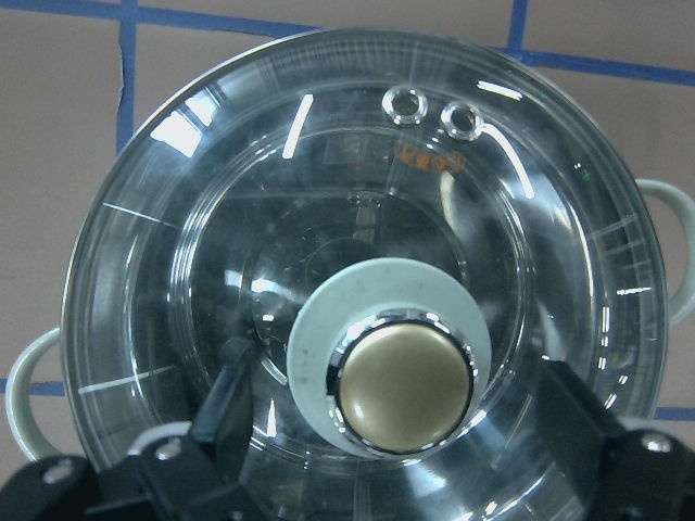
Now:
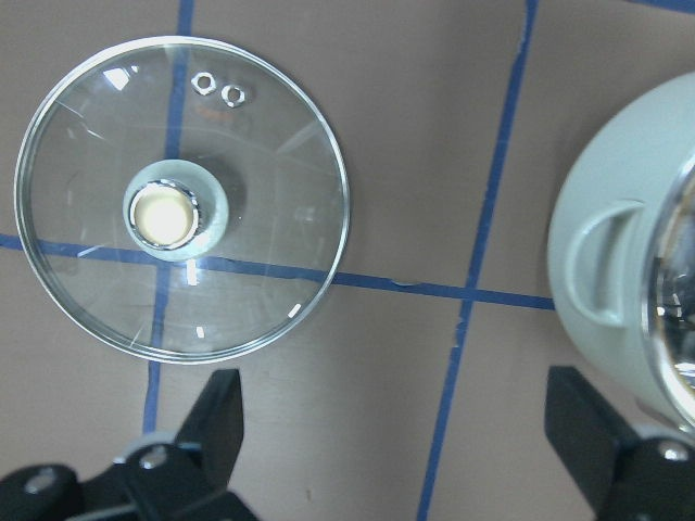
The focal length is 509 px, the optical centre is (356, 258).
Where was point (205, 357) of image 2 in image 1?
out of view
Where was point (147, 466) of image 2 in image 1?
on the gripper
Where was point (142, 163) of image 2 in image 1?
out of view
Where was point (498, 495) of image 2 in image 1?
out of view
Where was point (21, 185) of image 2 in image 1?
out of view
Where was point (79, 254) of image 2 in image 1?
out of view
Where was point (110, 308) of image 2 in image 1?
out of view
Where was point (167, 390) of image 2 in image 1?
out of view
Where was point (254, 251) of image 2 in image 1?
out of view
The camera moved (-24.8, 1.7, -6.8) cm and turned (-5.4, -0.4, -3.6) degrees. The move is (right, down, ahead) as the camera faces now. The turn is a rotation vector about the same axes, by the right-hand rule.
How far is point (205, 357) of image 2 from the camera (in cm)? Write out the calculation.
Match in image 1: out of view, so can't triangulate
Depth by eye ≈ 39.8 cm
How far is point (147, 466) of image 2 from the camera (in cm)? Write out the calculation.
Match in image 1: it moves with the camera, so can't triangulate
Depth by eye ≈ 9.6 cm
